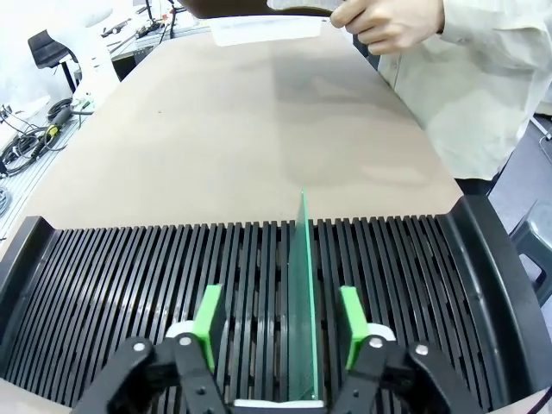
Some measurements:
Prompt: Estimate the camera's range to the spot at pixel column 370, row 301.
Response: The camera is 21.1 cm from the spot at pixel column 370, row 301.

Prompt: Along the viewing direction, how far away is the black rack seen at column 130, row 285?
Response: Around 23.3 cm.

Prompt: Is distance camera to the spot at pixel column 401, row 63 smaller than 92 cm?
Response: Yes.

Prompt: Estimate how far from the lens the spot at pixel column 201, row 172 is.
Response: Close to 36.2 cm.

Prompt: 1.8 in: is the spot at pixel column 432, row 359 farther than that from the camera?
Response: Yes.

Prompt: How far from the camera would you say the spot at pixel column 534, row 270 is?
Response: It's 111.2 cm away.

